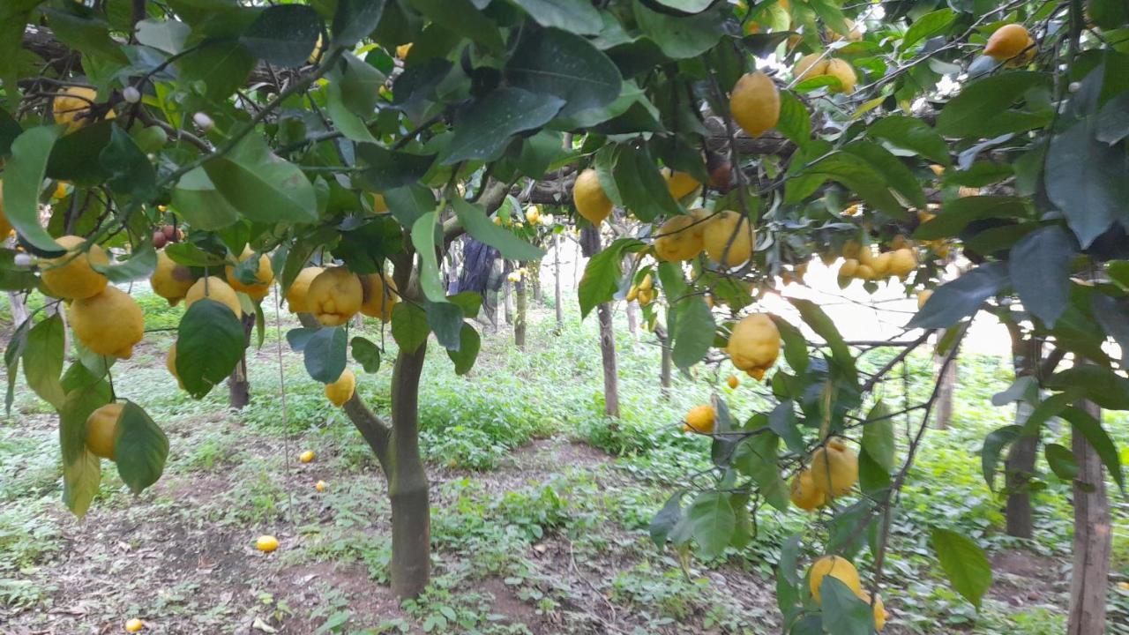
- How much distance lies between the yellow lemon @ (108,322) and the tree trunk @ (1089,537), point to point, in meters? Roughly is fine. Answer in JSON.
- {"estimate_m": 2.85}
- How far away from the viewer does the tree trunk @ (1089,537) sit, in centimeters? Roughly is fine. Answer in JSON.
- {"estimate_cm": 247}
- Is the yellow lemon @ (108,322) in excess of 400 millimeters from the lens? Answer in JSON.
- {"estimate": true}
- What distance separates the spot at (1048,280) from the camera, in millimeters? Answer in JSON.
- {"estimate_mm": 732}
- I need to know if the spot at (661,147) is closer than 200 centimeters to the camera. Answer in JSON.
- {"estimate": true}
